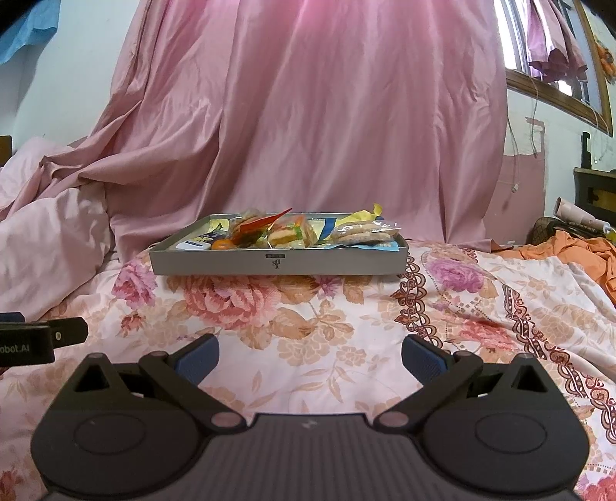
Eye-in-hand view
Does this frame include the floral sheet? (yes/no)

yes

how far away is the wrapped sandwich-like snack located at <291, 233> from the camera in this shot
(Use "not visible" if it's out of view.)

roughly 35.2 centimetres

